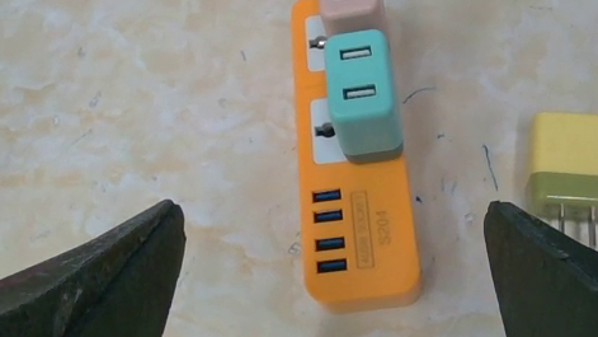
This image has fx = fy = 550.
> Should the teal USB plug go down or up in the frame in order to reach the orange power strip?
down
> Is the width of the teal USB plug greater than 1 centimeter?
yep
